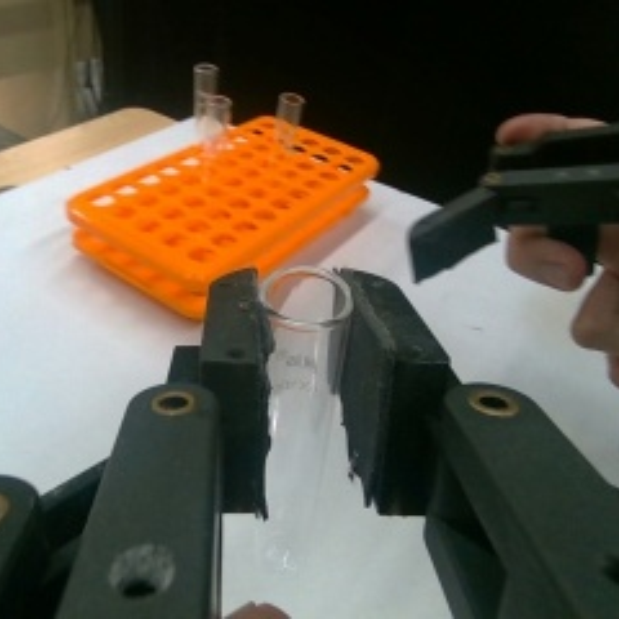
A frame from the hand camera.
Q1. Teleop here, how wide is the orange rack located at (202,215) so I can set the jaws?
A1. 9.2 cm

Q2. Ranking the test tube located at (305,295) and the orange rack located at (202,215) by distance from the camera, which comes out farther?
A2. The orange rack

